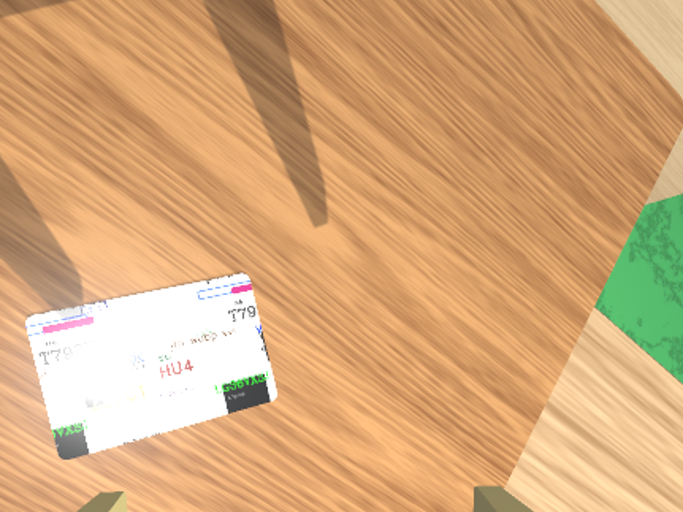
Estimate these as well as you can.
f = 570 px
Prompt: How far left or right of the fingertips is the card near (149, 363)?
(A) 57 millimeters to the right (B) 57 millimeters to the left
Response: (B)

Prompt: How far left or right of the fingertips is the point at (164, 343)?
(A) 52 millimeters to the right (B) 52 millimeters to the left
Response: (B)

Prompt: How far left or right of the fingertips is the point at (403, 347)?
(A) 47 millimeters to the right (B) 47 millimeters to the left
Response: (A)

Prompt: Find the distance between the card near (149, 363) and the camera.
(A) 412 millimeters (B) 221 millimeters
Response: (B)

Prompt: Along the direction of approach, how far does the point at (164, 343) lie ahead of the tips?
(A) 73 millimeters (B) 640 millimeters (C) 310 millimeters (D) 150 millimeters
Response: (A)

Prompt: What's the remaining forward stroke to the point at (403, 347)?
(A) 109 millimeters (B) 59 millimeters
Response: (A)

